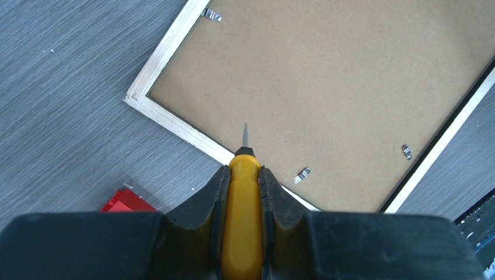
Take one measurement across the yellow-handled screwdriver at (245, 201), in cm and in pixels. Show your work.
Actual span ≈ 1.3 cm
Edges: (227, 201), (260, 201)
Apparent span = 260 − 227 = 33 px
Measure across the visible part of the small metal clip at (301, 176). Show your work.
Actual span ≈ 2.5 cm
Edges: (294, 183), (309, 169)
Apparent span = √((309 − 294)² + (183 − 169)²) = 21 px
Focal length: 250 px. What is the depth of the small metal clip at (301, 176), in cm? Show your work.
Depth = focal length × actual span / apparent span = 250 × 2.5 / 21 = 29.8 cm
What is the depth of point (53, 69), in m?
0.231
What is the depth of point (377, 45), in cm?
28.0
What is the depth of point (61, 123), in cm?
24.1
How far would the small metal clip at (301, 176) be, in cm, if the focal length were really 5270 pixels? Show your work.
Depth = focal length × actual span / apparent span = 5270 × 2.5 / 21 = 627.4 cm
